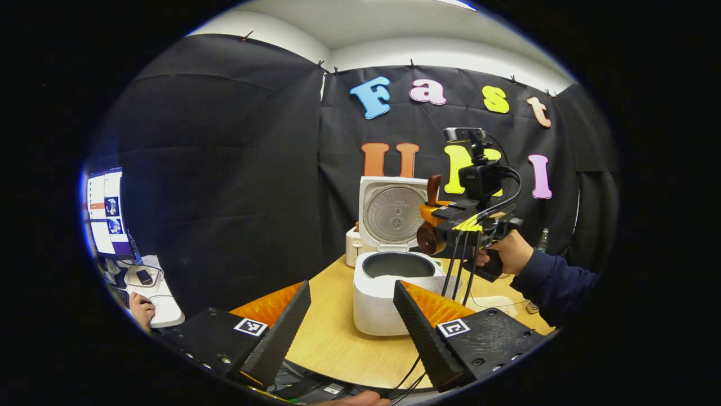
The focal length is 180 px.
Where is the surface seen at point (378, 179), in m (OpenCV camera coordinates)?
(0.050, -0.079, 0.457)

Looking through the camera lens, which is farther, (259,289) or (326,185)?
(326,185)

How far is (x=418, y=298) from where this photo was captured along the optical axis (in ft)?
0.359

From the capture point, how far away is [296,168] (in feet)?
2.768

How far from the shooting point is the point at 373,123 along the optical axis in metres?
0.912

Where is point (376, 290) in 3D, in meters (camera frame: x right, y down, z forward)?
(0.029, 0.164, 0.280)

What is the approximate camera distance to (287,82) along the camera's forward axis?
0.679 metres

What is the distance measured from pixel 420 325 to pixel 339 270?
0.619 m

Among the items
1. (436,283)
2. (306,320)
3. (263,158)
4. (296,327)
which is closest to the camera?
(296,327)

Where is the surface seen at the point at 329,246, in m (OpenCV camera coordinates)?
(-0.178, 0.272, 1.041)

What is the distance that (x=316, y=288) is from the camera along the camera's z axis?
20.16 inches

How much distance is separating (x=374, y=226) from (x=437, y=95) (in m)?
0.934

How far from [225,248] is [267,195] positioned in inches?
13.32

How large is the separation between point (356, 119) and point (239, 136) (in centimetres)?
63.9

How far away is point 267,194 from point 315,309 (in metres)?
0.589

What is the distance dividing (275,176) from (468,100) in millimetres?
1160

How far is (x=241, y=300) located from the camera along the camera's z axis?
63.2 cm

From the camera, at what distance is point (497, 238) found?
0.210 metres

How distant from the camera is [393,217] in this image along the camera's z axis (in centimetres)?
50.9

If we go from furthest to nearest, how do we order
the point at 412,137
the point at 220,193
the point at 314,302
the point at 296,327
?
1. the point at 412,137
2. the point at 220,193
3. the point at 314,302
4. the point at 296,327

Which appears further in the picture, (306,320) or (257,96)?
(257,96)

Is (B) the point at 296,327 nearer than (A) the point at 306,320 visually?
Yes

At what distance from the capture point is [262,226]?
734 millimetres
